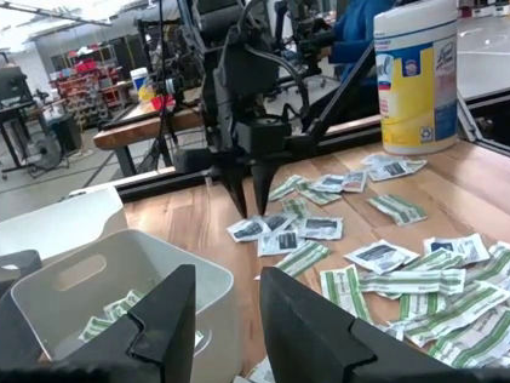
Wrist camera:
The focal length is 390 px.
how far the narrow green-and-white strip packet at pixel x=474, y=346 from gripper fingers
A rough figure will do.
approx 26 cm
